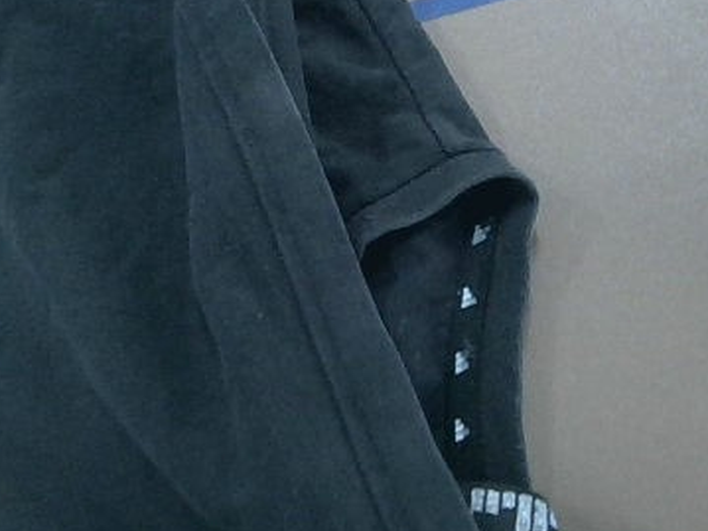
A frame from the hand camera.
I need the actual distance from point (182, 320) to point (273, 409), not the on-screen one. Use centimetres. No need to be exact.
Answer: 5 centimeters
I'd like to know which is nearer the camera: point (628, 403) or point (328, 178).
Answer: point (628, 403)
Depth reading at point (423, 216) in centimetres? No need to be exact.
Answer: 28 centimeters
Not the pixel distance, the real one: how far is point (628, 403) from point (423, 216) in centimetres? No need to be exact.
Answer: 8 centimeters
